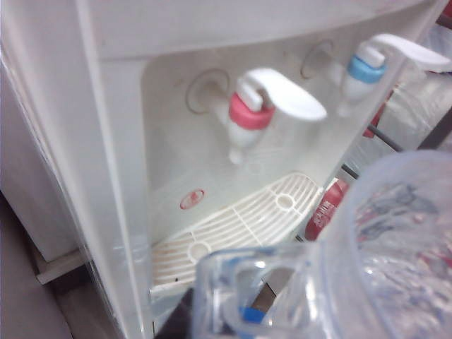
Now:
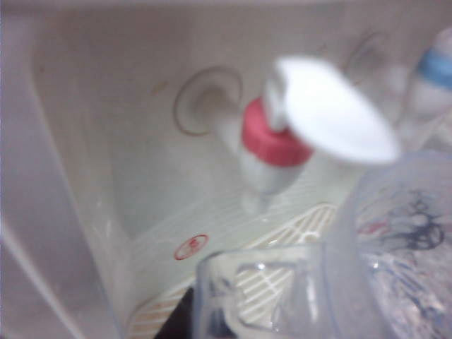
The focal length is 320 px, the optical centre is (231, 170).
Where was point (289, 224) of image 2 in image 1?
[267, 187]
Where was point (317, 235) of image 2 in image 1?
[289, 196]
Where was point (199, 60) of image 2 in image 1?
[203, 65]
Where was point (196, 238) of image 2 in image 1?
[196, 192]
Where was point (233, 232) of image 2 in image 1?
[223, 190]
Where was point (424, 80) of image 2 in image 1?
[350, 76]
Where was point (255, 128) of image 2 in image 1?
[237, 107]
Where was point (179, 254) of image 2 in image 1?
[183, 204]
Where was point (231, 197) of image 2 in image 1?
[222, 161]
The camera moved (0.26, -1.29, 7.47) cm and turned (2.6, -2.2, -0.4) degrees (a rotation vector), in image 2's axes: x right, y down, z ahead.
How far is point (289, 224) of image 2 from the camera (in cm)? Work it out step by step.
Same point in image 1: (267, 187)
Lens distortion: small
Without the rotation = (267, 187) rotated by (-2.6, 2.2, 0.4) degrees = (279, 202)
Disparity in y = 202 − 224 = -22 px
Pixels from centre = 202 − 170 = 32 px
Depth = (focal length × move down − pixels from centre × move ahead) / disparity = (320 × (-1.29) − 32 × 7.47) / (-22) = (-412.8 − 239.04) / (-22) = -651.84 / (-22) = 29.6 cm
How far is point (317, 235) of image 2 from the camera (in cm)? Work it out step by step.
Same point in image 1: (289, 196)
Lens distortion: small
Without the rotation = (289, 196) rotated by (-2.6, 2.2, 0.4) degrees = (302, 211)
Disparity in y = 211 − 235 = -24 px
Pixels from centre = 211 − 170 = 41 px
Depth = (focal length × move down − pixels from centre × move ahead) / disparity = (320 × (-1.29) − 41 × 7.47) / (-24) = (-412.8 − 306.27) / (-24) = -719.07 / (-24) = 30.0 cm
